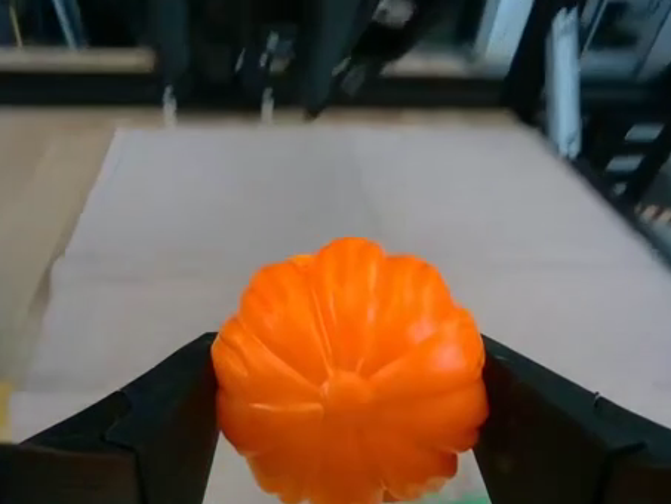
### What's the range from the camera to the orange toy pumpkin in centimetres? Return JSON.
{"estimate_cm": 7.5}

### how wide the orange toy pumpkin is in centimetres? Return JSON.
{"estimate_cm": 4.8}

